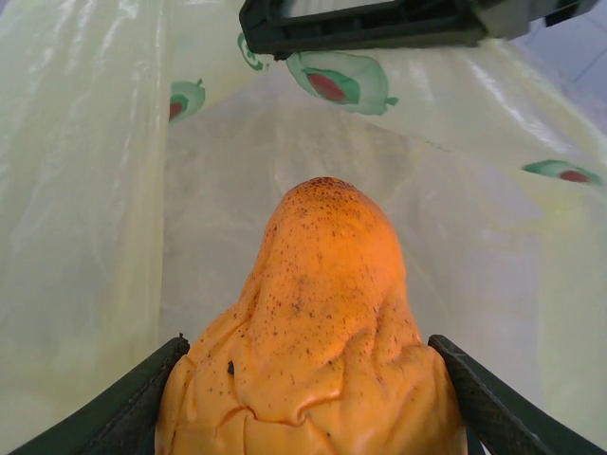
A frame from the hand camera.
By my estimate, the point at <295, 279> is 84 millimeters from the camera.
Between the point at <538, 220> and the point at <461, 307>, the lens is nearest to the point at <461, 307>.
The camera sees the point at <579, 224> at a depth of 328 millimeters.
